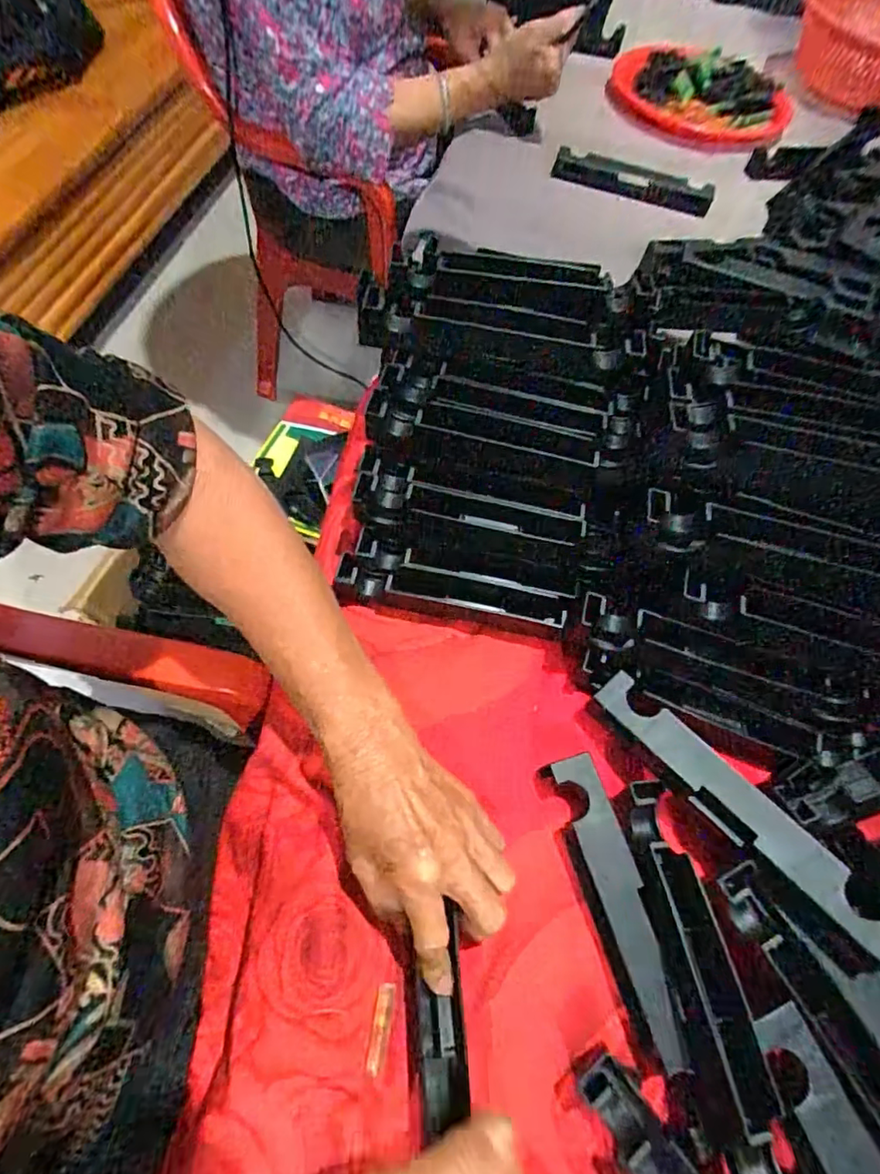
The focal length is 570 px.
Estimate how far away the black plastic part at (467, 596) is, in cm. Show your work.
Endpoints: (338, 572), (568, 609)
Physical span: about 16.6 cm
Apparent span = sqrt((568 - 338)^2 + (609 - 572)^2) = 233 px
Depth = focal length * physical span / apparent span = 570 * 16.6 / 233 = 40.6 cm
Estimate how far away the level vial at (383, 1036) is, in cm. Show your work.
Endpoints: (388, 982), (373, 1078)
Physical span: about 5.2 cm
Apparent span = sqrt((388 - 373)^2 + (1078 - 982)^2) = 97 px
Depth = focal length * physical span / apparent span = 570 * 5.2 / 97 = 30.6 cm
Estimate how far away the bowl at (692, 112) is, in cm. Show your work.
Endpoints: (612, 65), (782, 134)
Physical span: about 26.2 cm
Apparent span = sqrt((782 - 612)^2 + (134 - 65)^2) = 183 px
Depth = focal length * physical span / apparent span = 570 * 26.2 / 183 = 81.6 cm
